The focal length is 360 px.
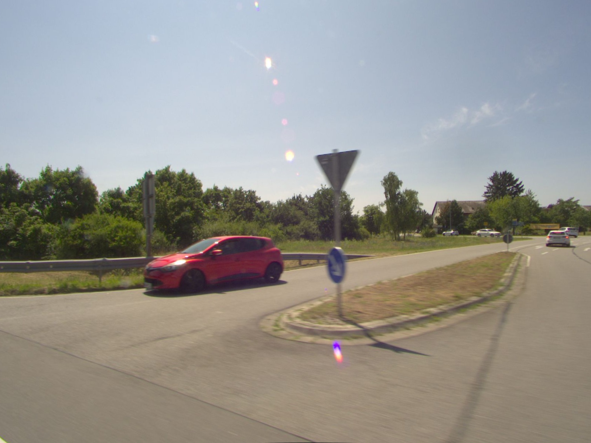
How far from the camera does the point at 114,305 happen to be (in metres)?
7.76

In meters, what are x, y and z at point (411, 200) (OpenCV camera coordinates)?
(17.54, -3.01, 54.19)

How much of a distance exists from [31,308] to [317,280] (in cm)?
736

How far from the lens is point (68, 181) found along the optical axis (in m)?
38.1

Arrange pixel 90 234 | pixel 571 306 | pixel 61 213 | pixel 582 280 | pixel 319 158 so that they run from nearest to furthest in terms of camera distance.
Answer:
pixel 319 158 → pixel 571 306 → pixel 582 280 → pixel 90 234 → pixel 61 213

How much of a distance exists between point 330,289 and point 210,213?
50756 mm

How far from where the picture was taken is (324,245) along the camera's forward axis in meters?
44.1

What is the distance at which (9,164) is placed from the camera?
35710 millimetres

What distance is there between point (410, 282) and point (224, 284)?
209 inches

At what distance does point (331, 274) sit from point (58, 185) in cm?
3926

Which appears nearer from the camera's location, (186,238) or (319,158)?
(319,158)

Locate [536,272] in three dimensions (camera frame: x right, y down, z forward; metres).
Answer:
(9.15, 1.88, 13.42)

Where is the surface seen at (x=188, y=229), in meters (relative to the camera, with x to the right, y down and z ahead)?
(-10.89, 0.84, 37.63)

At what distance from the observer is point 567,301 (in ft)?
26.3

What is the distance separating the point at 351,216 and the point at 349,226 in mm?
1680

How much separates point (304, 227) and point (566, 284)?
4452 cm

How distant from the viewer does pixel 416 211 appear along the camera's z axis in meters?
53.6

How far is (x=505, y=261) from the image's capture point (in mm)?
16592

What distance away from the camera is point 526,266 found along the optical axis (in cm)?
1581

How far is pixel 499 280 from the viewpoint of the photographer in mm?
10376

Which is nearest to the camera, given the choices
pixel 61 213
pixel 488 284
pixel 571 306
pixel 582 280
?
pixel 571 306

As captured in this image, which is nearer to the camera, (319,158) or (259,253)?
(319,158)

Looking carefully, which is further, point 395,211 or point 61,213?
point 395,211
